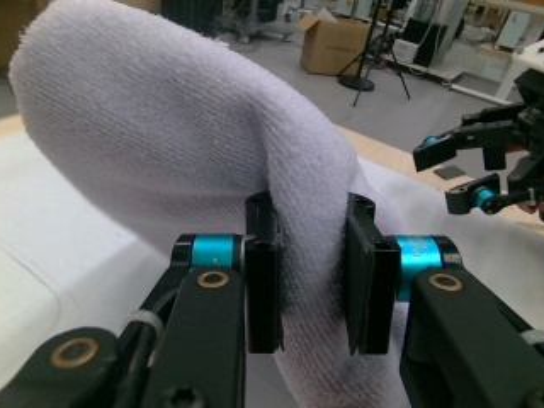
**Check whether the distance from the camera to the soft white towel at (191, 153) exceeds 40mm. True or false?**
true

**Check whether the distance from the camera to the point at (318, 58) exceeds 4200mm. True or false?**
false

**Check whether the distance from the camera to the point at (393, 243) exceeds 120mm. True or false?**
false

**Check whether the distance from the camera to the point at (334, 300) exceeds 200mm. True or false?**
false

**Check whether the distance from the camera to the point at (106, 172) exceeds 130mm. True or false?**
false

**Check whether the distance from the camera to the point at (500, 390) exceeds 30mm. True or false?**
true

